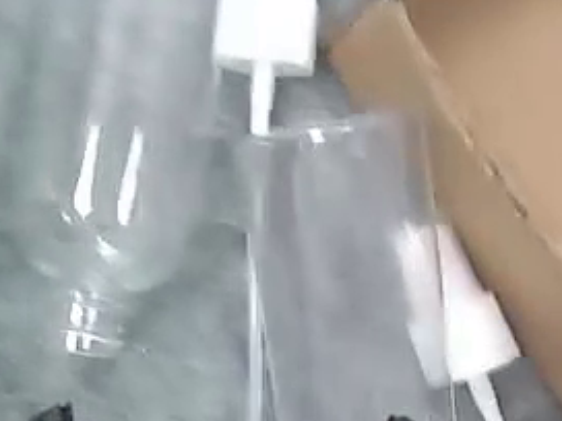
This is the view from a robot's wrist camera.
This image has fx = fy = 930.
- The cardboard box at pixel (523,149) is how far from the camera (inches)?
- Around 10.6 inches.
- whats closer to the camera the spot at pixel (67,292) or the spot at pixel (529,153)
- The spot at pixel (67,292).
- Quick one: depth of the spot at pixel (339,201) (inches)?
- Around 9.9 inches.
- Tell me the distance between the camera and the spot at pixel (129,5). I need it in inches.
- Around 9.7 inches.
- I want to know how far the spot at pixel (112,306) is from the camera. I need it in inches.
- Around 9.3 inches.
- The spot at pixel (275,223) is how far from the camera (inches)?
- Around 9.7 inches.
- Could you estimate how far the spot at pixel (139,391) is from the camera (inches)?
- Around 9.2 inches.
